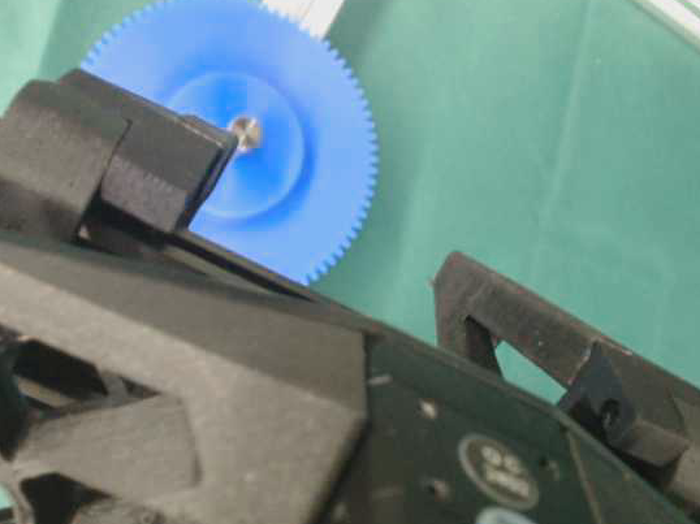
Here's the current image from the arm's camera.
what is distance of the surface at <411, 464> to the camera
I need it in inches. Just the number.
Answer:
3
what is distance of the surface at <511, 117> to the camera
I need it in inches. Just the number.
Answer:
15
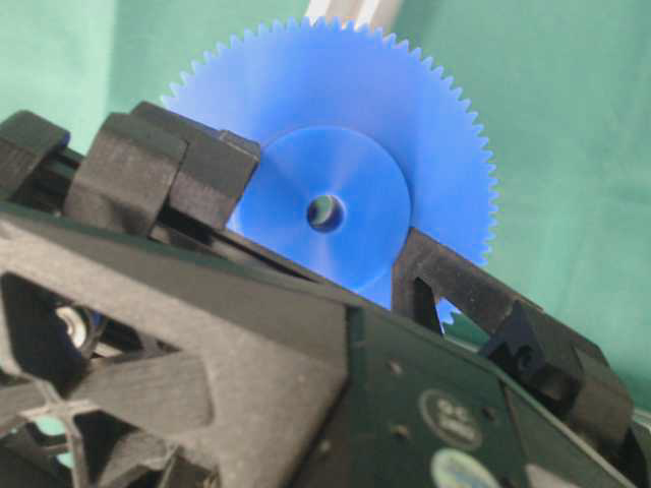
what is distance of the surface at <24, 64> to the camera
I need it in inches. Just the number.
Answer:
11
what is distance of the surface at <152, 82> to the camera
I need it in inches. Just the number.
Answer:
11
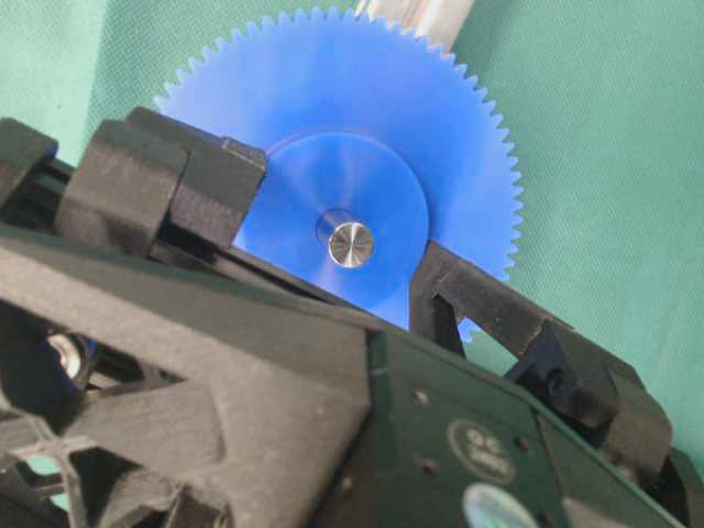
what is distance of the surface at <286, 376> to the camera
I need it in inches. Just the number.
Answer:
3
what is distance of the surface at <604, 98> to the camera
I need it in inches. Just the number.
Answer:
10
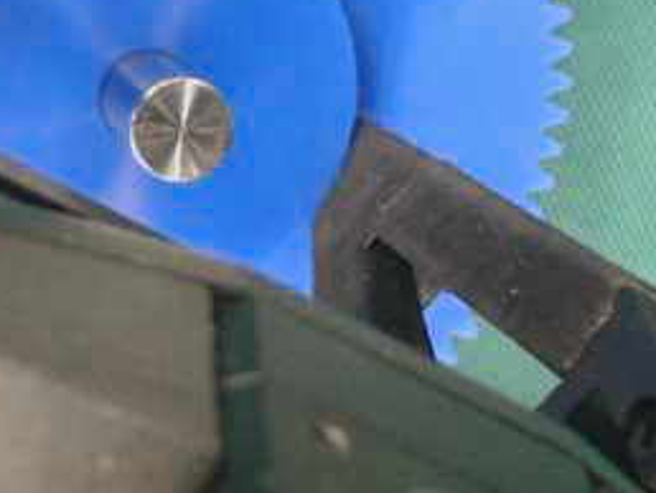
what is distance of the surface at <90, 466> to the camera
I need it in inches. Just the number.
Answer:
3
what is distance of the surface at <621, 176> to the camera
I need it in inches. Just the number.
Answer:
10
